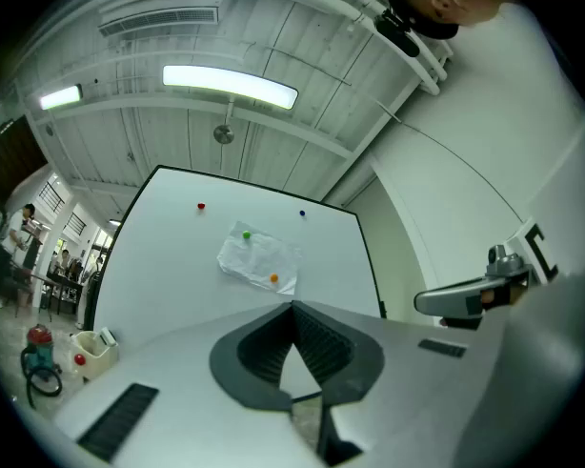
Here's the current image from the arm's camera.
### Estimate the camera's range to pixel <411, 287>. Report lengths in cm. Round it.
122 cm

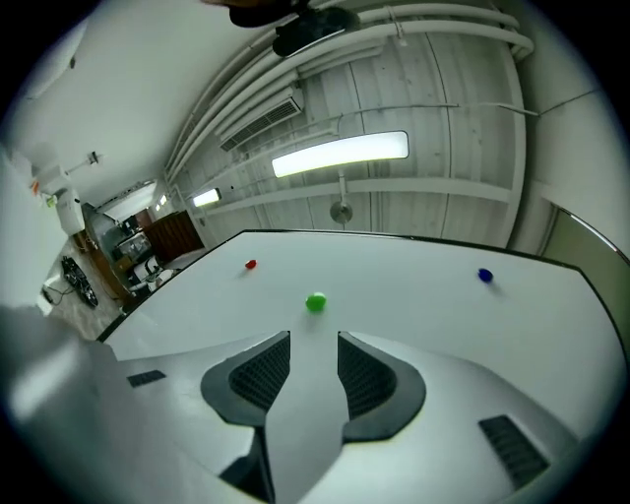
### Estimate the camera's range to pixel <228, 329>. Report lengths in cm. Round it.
21 cm

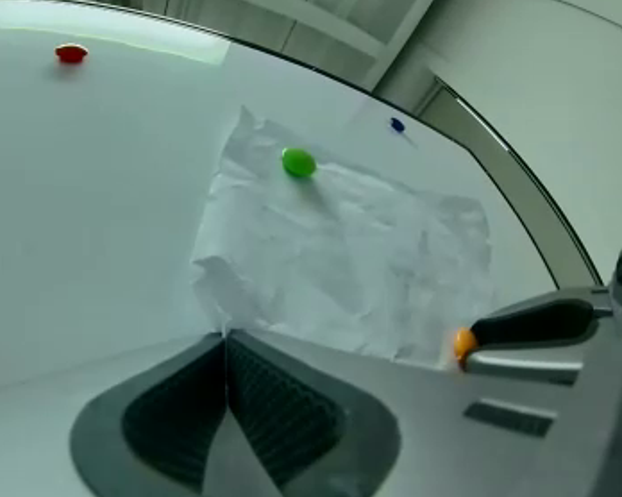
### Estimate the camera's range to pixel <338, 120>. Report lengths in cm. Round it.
32 cm

